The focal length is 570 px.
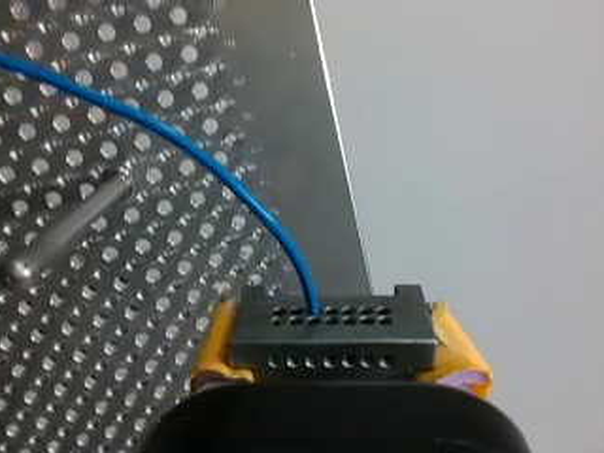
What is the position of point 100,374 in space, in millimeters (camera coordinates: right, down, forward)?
(-131, 97, 375)

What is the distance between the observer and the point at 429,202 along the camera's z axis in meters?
0.381

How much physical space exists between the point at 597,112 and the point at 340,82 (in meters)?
0.176

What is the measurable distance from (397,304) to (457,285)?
11.67 inches

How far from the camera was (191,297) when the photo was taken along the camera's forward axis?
0.366 metres

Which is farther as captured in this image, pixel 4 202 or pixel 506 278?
pixel 506 278

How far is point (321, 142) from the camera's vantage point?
1.128 feet

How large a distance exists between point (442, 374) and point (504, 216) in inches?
12.18

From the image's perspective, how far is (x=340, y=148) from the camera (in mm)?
347

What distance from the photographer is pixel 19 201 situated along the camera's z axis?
34.1 cm

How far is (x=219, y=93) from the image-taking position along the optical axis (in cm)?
33.2

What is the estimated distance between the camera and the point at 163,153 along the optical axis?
1.113ft

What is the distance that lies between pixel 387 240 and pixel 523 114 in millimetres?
122

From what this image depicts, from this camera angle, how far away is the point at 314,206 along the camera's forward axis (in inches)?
13.96

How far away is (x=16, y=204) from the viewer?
341 mm

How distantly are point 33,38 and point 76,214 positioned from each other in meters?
0.123

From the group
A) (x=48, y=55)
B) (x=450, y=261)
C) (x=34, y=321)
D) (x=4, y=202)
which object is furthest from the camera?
(x=450, y=261)

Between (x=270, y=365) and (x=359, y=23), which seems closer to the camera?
(x=270, y=365)

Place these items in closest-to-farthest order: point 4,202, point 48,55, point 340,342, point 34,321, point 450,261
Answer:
point 340,342 < point 48,55 < point 4,202 < point 34,321 < point 450,261

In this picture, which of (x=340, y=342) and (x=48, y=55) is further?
(x=48, y=55)

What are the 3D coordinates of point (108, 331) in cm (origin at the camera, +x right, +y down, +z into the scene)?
(-12.4, 6.7, 36.7)

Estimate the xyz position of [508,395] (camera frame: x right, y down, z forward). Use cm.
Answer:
(15.9, 13.0, 43.1)

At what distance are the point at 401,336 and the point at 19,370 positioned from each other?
342mm
